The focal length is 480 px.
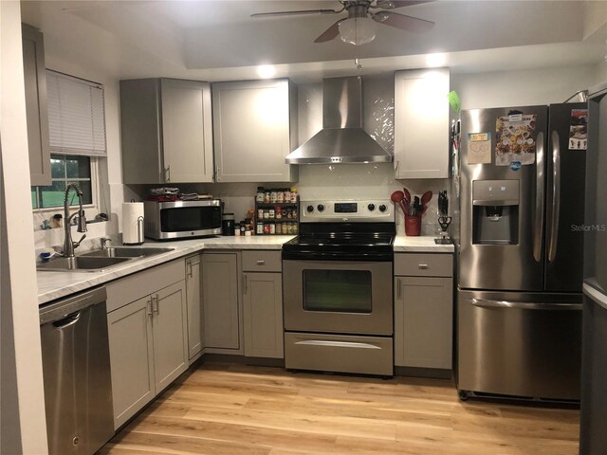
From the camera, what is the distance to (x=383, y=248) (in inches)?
131

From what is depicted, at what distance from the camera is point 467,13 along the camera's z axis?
304 centimetres

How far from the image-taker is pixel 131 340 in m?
2.68

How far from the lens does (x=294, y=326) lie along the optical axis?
3527 mm

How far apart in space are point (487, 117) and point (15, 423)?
280cm

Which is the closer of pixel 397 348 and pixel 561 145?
pixel 561 145

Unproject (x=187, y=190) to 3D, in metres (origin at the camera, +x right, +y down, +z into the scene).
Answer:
(-1.03, -0.33, 4.27)

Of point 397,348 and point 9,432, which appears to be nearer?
point 9,432

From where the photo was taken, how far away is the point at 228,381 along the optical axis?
3.43m

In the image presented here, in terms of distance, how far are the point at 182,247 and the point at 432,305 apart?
1769 millimetres

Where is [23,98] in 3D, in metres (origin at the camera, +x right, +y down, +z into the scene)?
(-1.00, -0.46, 1.71)

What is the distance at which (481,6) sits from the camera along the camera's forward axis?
9.88 feet

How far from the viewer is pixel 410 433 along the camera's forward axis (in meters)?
2.69

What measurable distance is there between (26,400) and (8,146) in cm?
91

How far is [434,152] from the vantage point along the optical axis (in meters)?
3.55

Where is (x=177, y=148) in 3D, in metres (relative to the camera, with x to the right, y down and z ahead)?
(-0.99, -0.63, 3.81)

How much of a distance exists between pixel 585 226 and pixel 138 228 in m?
2.83

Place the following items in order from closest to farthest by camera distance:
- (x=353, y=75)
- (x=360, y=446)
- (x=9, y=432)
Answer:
(x=9, y=432) → (x=360, y=446) → (x=353, y=75)

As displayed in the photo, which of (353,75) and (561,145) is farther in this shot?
(353,75)

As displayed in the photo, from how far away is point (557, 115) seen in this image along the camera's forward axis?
9.21 ft

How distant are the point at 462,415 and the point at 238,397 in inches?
55.4

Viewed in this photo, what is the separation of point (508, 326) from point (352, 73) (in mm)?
2126

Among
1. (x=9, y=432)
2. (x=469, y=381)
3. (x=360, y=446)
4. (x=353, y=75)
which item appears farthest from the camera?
(x=353, y=75)
